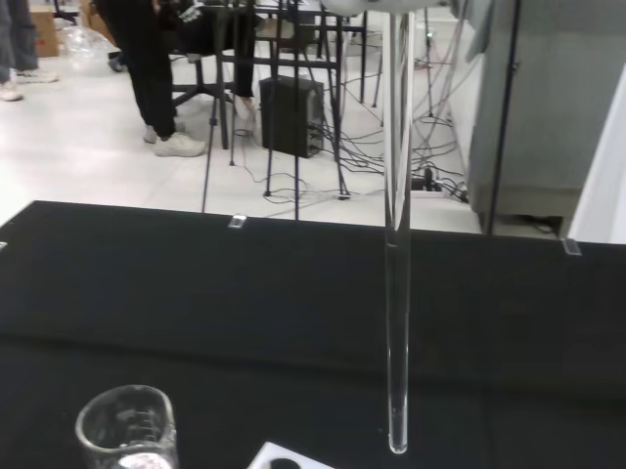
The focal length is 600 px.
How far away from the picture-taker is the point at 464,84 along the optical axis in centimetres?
291.2

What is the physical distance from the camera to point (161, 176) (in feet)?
9.560

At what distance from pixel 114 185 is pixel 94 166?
0.871 ft

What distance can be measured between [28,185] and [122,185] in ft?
1.391

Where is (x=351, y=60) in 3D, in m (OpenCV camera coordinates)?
(0.292, -1.440, 4.907)

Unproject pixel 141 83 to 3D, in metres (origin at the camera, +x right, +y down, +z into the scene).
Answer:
(-0.871, -0.761, 3.002)

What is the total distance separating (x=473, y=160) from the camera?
93.01 inches

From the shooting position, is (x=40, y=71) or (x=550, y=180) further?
(x=40, y=71)

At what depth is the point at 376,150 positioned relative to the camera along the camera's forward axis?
3.297 meters

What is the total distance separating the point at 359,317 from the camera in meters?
0.722

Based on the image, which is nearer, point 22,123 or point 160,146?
point 160,146

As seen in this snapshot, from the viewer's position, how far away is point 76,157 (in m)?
3.099

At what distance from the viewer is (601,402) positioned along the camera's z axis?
60.6 cm

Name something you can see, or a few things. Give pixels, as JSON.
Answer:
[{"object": "rod", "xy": [396, 245]}]

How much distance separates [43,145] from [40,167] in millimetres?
322

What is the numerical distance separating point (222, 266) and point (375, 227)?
251mm

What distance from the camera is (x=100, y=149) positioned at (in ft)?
10.492

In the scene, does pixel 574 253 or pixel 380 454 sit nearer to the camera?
pixel 380 454
